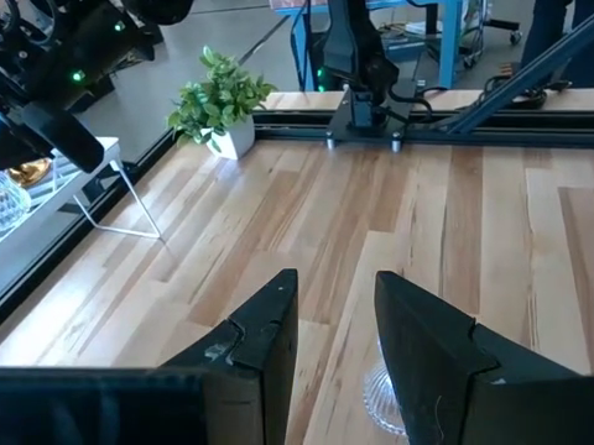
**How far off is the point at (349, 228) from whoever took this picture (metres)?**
Roughly 0.523 m from the viewpoint.

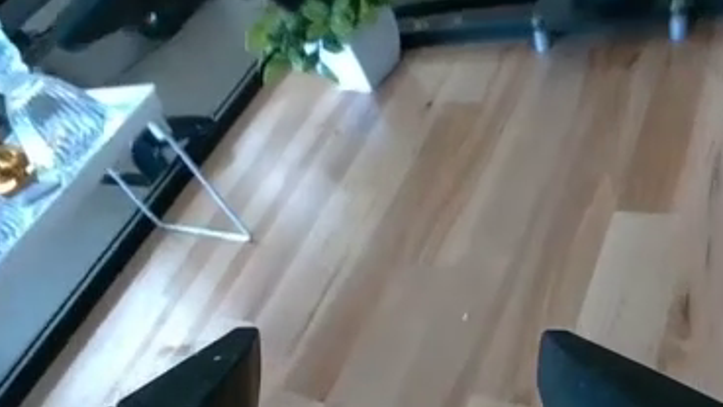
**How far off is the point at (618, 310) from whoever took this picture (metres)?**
Roughly 0.360 m from the viewpoint.

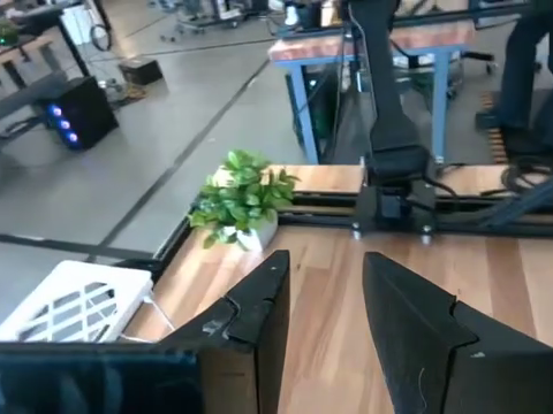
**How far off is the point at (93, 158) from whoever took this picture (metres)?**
Roughly 3.172 m from the viewpoint.

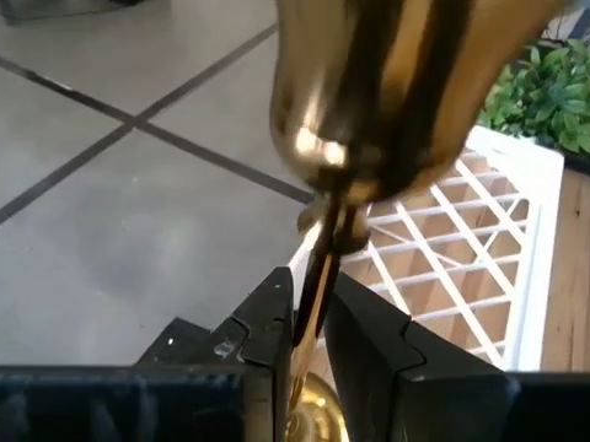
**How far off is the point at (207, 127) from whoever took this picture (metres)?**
Roughly 1.992 m from the viewpoint.

